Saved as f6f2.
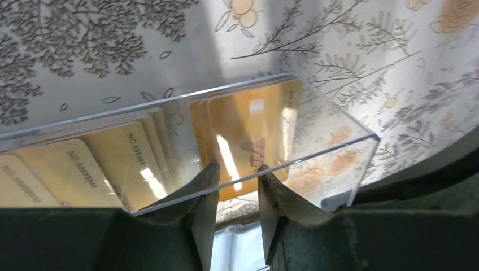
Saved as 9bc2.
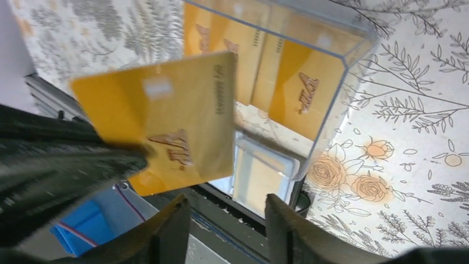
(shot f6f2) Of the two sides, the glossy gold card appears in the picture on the left.
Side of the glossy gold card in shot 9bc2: left.
